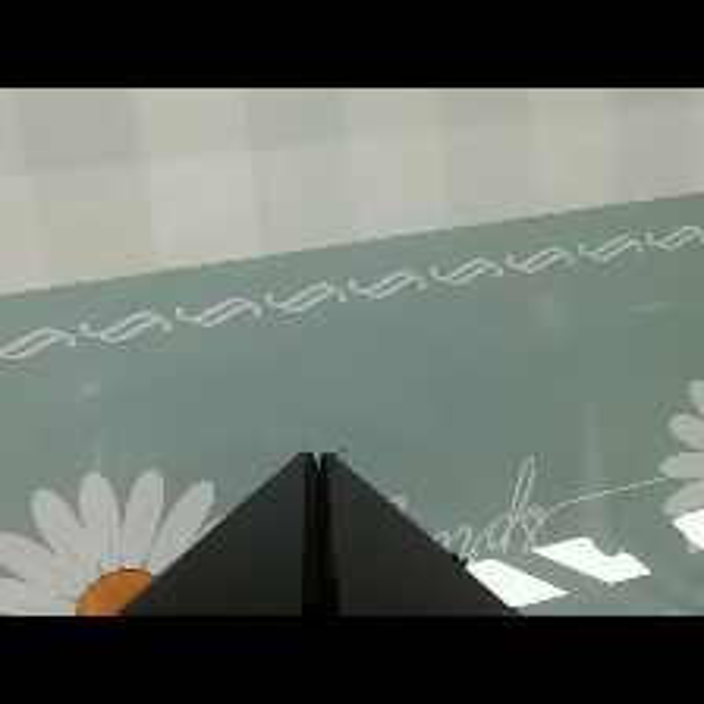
Question: Estimate how far from the lens the surface at (438, 535) is. Answer in centimeters. Just the number.
Answer: 33.4

Question: Find the real distance, not the image one, between the surface at (165, 457) and the surface at (391, 190). Answer in centimeters. Just the number.
Answer: 13.7

Question: Can you tell how far the surface at (165, 457) is from the camera? Answer in centimeters. Just the number.
Answer: 29.3

Question: In this picture, how far from the camera is the surface at (212, 460)? Answer in centimeters. Just the number.
Answer: 29.9

